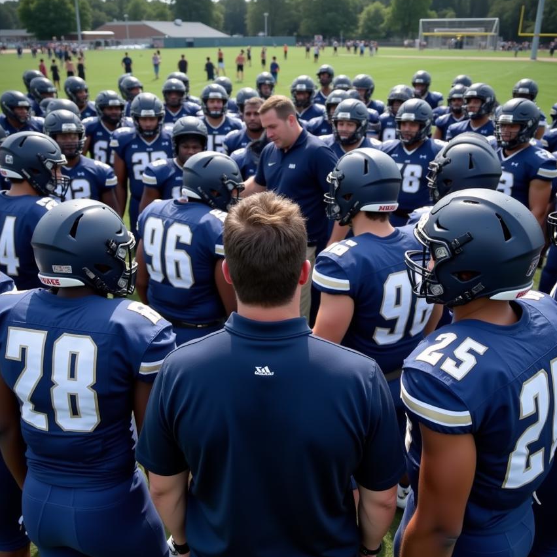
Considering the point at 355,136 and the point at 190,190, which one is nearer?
the point at 190,190

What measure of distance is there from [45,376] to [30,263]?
2.22 m

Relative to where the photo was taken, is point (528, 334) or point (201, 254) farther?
point (201, 254)

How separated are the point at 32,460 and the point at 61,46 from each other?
66.0m

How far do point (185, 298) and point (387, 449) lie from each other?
97.6 inches

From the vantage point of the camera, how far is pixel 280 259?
179 cm

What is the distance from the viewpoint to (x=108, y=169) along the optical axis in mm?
6652

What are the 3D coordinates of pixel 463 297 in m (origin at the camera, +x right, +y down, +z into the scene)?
(0.80, 0.08, 2.25)

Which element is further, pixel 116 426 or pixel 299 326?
pixel 116 426

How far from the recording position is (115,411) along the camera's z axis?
2520 mm

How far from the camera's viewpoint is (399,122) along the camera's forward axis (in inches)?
274

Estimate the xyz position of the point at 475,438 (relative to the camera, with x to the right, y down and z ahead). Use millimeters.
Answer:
(769, 622, 2032)

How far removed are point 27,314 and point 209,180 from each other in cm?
206

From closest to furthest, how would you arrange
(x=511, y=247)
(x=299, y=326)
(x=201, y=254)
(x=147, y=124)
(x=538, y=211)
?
1. (x=299, y=326)
2. (x=511, y=247)
3. (x=201, y=254)
4. (x=538, y=211)
5. (x=147, y=124)

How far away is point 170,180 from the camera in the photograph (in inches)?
248

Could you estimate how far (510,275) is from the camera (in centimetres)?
215

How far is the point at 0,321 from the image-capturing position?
2523 millimetres

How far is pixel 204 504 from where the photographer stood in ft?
6.57

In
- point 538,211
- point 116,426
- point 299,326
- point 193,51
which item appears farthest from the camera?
point 193,51

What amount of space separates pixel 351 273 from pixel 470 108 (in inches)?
259

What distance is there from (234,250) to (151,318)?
91cm

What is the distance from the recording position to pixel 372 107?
12.3 m

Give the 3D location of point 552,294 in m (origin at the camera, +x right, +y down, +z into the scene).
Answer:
(1.60, 0.09, 3.00)
